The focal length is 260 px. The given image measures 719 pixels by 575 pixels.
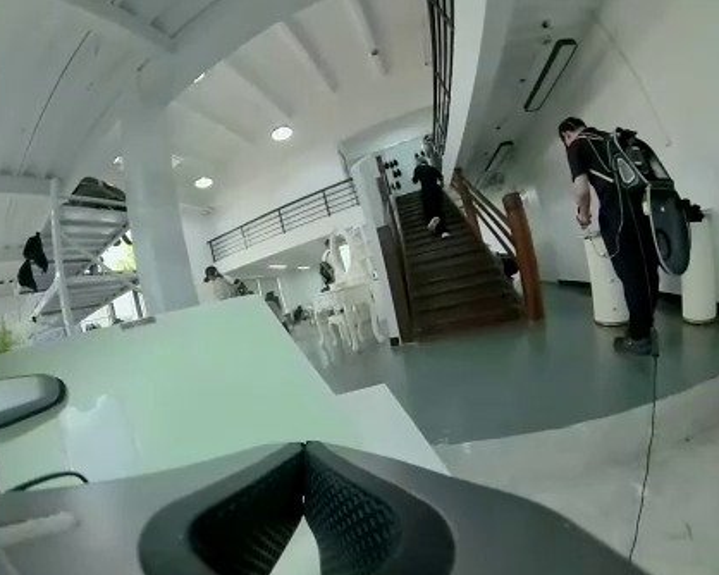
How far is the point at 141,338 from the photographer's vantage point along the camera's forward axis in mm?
204

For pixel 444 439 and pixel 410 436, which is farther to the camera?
pixel 444 439

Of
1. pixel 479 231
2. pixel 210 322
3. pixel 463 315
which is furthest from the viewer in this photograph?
pixel 479 231

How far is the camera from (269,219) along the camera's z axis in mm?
7468

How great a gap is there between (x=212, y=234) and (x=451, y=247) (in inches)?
300.67

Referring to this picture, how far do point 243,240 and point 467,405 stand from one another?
8029 millimetres

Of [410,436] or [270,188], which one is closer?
[410,436]

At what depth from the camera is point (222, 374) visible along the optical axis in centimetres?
23.4

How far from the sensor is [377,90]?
650.6 cm

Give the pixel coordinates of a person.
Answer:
(618, 214)

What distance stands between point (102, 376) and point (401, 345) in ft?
9.131

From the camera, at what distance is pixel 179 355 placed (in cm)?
21.8

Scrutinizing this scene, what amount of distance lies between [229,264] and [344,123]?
5.500 meters

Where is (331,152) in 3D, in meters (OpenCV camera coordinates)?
(-0.707, -3.875, 7.118)

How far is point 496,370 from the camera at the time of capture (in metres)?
1.615

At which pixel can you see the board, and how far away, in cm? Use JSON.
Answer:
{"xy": [153, 386], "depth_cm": 18.0}

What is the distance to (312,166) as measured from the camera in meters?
7.257

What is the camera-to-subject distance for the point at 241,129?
658.5 centimetres

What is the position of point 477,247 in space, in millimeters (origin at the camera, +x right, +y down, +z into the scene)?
(1739, -609, 3811)
